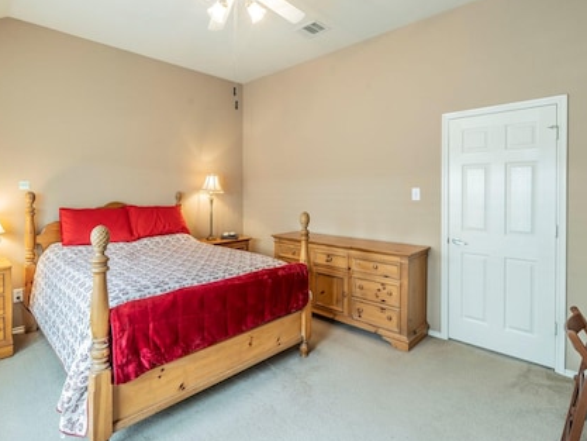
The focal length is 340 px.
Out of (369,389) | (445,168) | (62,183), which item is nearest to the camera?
(369,389)

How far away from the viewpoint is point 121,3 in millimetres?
2890

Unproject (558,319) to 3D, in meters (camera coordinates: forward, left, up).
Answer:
(2.47, -1.97, -0.72)

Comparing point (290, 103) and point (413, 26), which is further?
point (290, 103)

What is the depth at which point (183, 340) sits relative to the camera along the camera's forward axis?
2103 millimetres

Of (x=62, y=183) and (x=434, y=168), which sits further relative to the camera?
(x=62, y=183)

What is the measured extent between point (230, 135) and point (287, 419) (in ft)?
12.3

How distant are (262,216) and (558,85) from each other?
3.60 m

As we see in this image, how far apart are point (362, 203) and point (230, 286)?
1.87m

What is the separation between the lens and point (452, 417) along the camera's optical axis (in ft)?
6.93

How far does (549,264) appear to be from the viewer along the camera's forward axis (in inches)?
97.5

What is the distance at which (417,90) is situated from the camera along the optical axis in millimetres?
3116

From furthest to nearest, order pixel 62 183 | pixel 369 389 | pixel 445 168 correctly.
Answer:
1. pixel 62 183
2. pixel 445 168
3. pixel 369 389

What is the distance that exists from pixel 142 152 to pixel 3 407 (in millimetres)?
2651

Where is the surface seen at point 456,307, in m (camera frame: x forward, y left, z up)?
(3.05, -1.48, -0.77)

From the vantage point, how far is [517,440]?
75.0 inches

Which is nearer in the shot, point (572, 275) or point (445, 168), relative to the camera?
point (572, 275)

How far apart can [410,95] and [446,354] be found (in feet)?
7.72

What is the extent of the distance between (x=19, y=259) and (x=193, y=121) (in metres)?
2.34

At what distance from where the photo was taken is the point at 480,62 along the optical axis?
2.70 metres

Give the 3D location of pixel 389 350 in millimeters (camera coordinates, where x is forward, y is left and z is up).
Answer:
(3007, -843, -1104)

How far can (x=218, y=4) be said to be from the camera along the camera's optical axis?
222 centimetres

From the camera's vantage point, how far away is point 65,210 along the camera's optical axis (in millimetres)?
3515
